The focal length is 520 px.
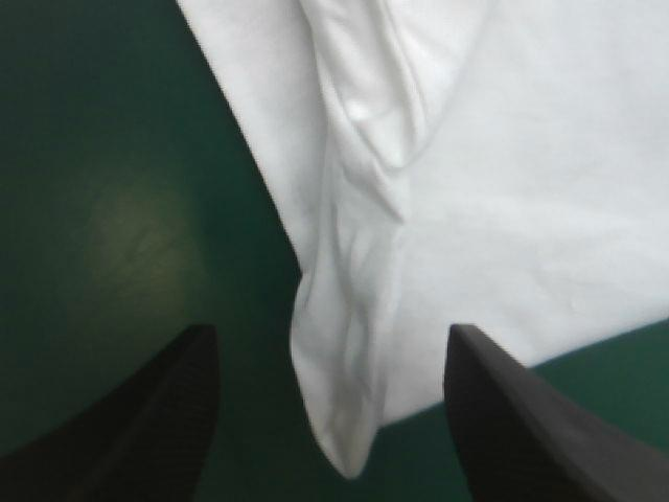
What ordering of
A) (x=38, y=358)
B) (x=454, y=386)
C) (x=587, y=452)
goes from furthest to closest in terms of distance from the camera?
(x=38, y=358) → (x=454, y=386) → (x=587, y=452)

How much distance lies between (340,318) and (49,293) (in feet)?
0.28

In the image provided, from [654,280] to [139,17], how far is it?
0.501 ft

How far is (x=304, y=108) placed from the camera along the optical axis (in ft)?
0.45

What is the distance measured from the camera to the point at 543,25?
12.9 cm

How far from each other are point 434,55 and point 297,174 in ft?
0.16

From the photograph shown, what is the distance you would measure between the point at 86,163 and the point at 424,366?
0.11 m

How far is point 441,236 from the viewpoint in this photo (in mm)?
139

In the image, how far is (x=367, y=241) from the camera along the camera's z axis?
0.392 ft

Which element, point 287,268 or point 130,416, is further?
point 287,268

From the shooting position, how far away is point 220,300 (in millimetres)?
149

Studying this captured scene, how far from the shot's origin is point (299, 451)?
0.518ft

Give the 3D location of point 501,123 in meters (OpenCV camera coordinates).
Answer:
(0.044, -0.026, 0.134)

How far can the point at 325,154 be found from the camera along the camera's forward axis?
5.20 inches

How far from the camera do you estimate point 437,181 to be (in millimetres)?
137

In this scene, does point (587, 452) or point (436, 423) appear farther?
point (436, 423)

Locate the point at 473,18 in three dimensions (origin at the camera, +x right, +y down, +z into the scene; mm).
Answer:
(31, -45, 114)

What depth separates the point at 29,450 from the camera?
70mm

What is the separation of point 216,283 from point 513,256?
83 mm

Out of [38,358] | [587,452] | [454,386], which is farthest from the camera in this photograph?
[38,358]

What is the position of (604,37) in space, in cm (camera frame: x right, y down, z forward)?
(6.8, -4.7, 12.9)

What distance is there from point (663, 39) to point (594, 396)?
0.10m
